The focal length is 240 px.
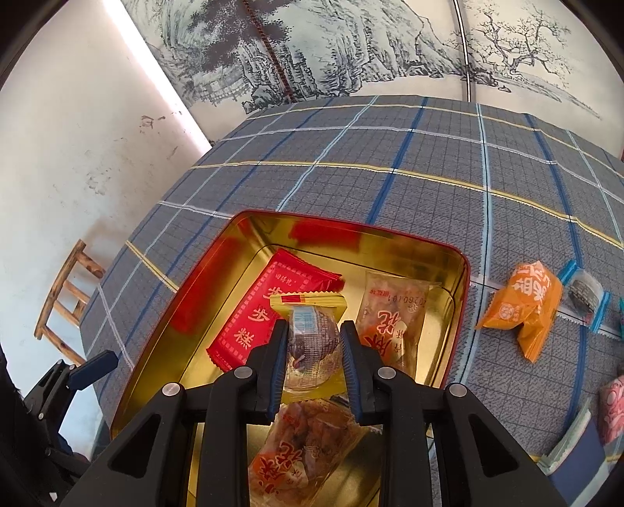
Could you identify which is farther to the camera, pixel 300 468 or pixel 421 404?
pixel 300 468

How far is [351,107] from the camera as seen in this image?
1.274 ft

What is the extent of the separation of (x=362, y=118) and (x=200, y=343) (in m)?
0.391

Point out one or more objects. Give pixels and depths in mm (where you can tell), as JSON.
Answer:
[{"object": "orange packet", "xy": [527, 308]}, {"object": "navy-white pack", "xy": [577, 456]}, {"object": "wooden chair", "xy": [64, 296]}, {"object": "yellow-edged wrapped snack", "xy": [312, 339], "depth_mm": 103}, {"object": "blue-ended candy", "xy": [583, 296]}]

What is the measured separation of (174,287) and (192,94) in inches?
33.67

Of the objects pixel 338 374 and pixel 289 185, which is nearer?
pixel 338 374

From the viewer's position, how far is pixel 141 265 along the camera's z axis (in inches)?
11.85

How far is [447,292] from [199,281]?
18.1 centimetres

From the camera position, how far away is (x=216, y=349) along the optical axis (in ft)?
0.553

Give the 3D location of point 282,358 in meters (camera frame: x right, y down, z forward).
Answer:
(-0.012, 0.038, 0.092)

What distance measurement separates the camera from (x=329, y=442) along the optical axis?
0.330ft

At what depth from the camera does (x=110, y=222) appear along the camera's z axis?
0.691 metres

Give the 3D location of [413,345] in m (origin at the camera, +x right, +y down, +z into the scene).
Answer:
(0.056, 0.045, 0.121)

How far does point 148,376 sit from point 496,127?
51.3 centimetres

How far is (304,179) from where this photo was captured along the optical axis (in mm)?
276

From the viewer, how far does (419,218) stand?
0.631 feet

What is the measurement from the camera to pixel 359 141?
0.297 metres

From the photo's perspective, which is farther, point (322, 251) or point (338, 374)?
point (322, 251)
